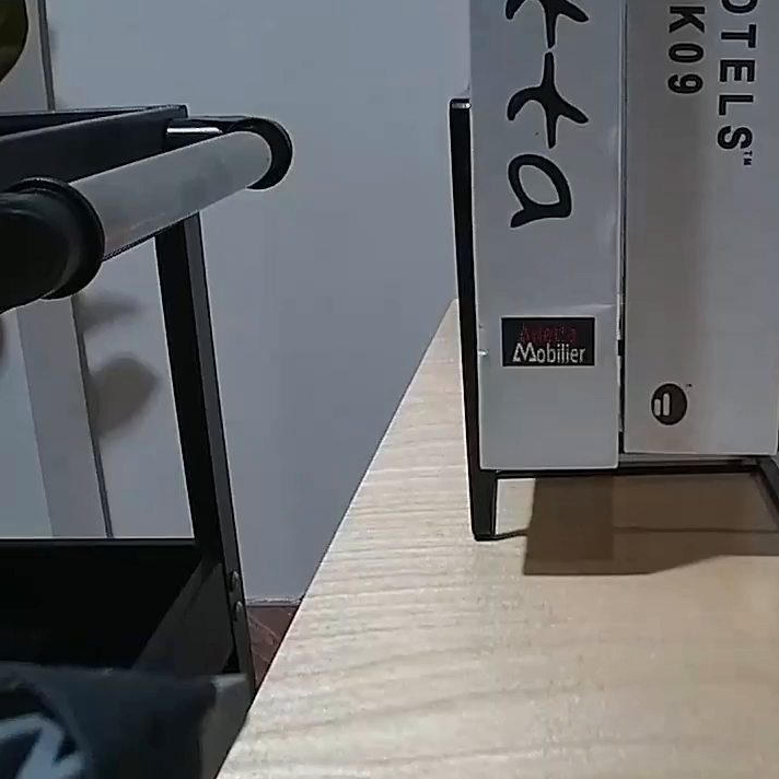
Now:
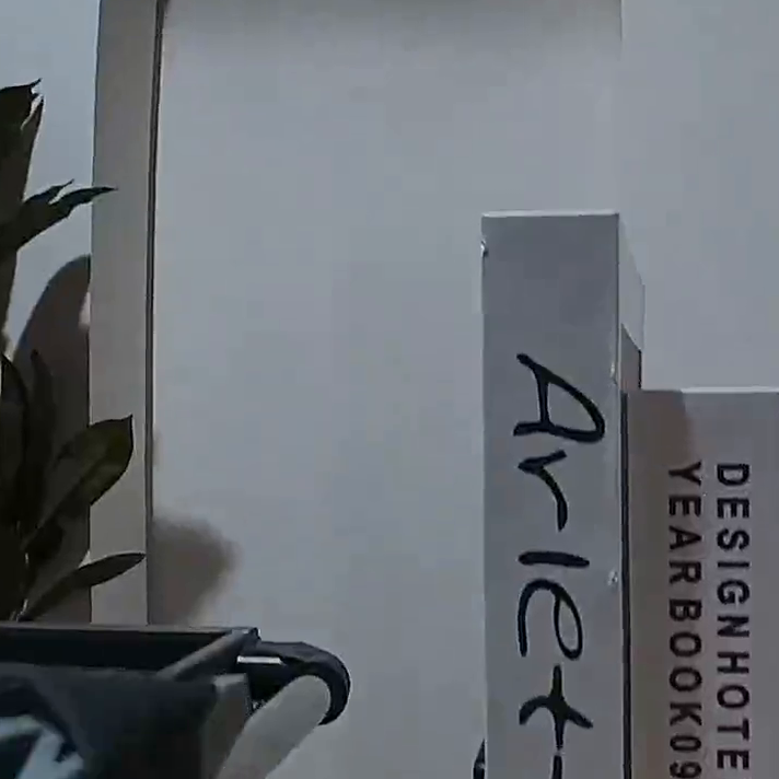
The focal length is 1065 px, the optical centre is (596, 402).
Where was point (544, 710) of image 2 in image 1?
[534, 1]
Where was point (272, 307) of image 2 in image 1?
out of view
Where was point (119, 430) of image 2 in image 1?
[11, 7]
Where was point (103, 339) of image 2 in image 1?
out of view
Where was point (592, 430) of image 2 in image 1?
out of view
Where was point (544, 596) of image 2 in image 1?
out of view
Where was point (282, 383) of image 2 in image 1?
out of view
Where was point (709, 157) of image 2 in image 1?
out of view
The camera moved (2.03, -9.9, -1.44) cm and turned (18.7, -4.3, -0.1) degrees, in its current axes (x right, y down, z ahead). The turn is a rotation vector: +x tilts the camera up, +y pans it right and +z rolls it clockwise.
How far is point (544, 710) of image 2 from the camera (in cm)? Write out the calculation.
In image 1: (534, 1)
Lens distortion: small
Corrected for the turn = (534, 1) rotated by (-18.7, 4.3, 0.1) degrees = (616, 366)
Disparity in y = 366 - 710 = -344 px
Pixels from centre = 366 - 402 = -36 px
Depth = (focal length * move down - pixels from centre * move ahead) / disparity = (1065 * (-9.9) - (-36) * (-1.44)) / (-344) = (-10543.5 - 51.84) / (-344) = -10595.34 / (-344) = 30.8 cm
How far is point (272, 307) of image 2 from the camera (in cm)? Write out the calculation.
In image 1: out of view, so can't triangulate
Depth by eye ~ 173.1 cm
